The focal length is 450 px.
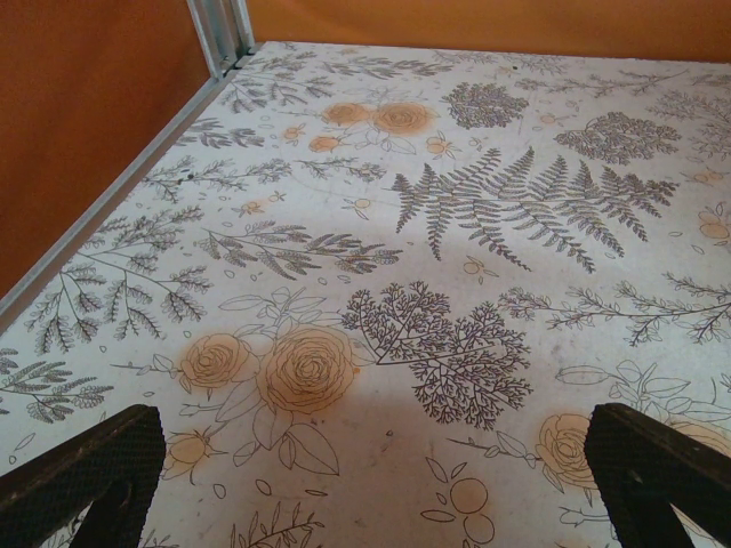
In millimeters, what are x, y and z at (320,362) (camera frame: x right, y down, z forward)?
(-19, 37, 186)

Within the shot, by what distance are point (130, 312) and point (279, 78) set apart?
0.23 metres

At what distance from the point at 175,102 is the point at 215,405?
33.3 cm

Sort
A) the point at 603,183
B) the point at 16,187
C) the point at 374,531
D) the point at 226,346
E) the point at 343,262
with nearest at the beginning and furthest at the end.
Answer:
the point at 374,531 → the point at 226,346 → the point at 343,262 → the point at 603,183 → the point at 16,187

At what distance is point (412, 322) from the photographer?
196mm

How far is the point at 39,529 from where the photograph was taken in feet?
0.20

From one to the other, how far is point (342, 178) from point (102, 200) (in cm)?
20.0

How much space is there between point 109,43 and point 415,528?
0.38 m

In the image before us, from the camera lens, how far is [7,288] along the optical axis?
0.922 ft

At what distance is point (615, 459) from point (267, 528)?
0.11 metres

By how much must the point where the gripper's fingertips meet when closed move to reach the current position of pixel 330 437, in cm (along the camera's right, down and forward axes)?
(-1.5, 2.8, 7.0)

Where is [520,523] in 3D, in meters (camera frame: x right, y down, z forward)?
(0.050, 0.081, 0.143)

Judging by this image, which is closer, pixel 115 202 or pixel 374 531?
pixel 374 531

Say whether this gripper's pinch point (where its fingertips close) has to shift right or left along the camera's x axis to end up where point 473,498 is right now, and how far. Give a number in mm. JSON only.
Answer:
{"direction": "right", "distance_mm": 34}

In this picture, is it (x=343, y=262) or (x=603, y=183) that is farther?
(x=603, y=183)

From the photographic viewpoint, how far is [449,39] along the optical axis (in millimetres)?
407

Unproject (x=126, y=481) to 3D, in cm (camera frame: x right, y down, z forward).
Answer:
(-4.5, 3.9, 8.3)

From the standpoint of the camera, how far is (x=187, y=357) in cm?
19.2

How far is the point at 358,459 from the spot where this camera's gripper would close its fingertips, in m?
0.07

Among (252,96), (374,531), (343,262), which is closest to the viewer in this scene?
(374,531)

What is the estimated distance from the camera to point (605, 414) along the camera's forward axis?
8.8 centimetres

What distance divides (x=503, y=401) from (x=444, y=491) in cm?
4.1

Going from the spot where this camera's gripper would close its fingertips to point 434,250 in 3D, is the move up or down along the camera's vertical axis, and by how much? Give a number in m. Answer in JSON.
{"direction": "up", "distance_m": 0.044}

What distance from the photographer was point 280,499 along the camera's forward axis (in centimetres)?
15.3

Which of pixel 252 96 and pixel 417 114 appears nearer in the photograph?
pixel 417 114

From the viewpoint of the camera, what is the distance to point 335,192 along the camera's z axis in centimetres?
25.8

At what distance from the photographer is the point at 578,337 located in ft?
0.61
